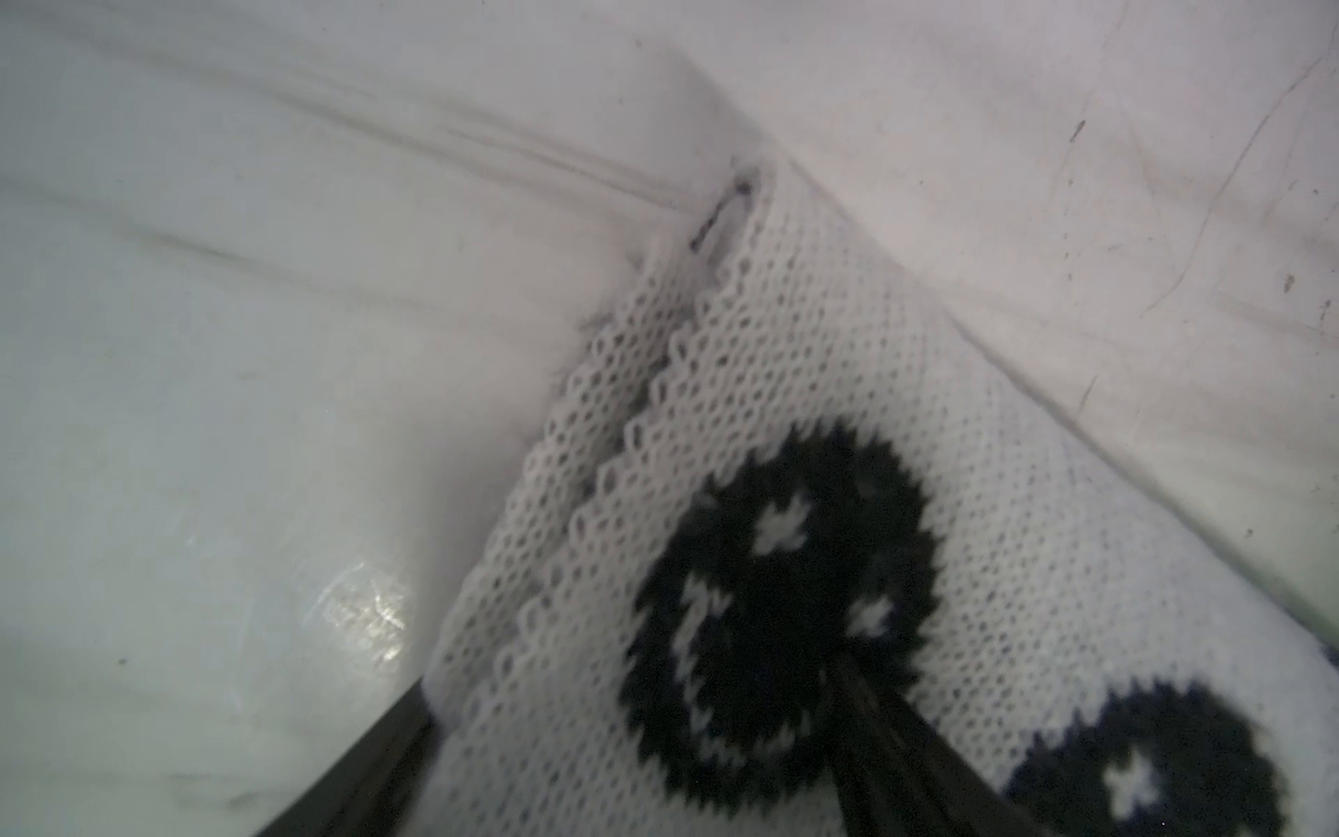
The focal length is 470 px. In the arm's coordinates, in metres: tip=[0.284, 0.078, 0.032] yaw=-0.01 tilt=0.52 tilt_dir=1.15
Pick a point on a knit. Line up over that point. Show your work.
Knit: at (797, 435)
Where the gripper would land: (663, 677)
Error right in the picture ≈ 0.019 m
Error up in the picture ≈ 0.046 m
Picture right, in the arm's axes = (cos(yaw), sin(yaw)) = (cos(-0.01), sin(-0.01)) = (1.000, -0.010)
Picture up, in the arm's axes = (-sin(yaw), cos(yaw)) = (0.010, 1.000)
Move = error right × picture right + error up × picture up = 0.019 × (1.000, -0.010) + 0.046 × (0.010, 1.000) = (0.019, 0.046) m
Target = tip + move = (0.284, 0.078) + (0.019, 0.046) = (0.303, 0.124) m
Distance to move = √(0.019² + 0.046²) = 0.050 m
Lined up before the move (within 0.02 m)? 0.050 ≥ 0.02, so no
